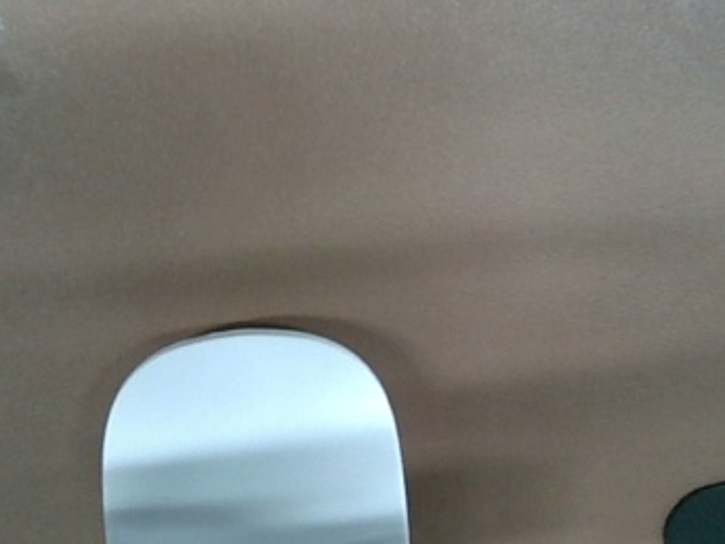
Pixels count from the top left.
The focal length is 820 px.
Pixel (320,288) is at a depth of 0.16 m.
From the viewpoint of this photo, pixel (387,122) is 0.15 m away.
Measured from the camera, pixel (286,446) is 0.16 m away.
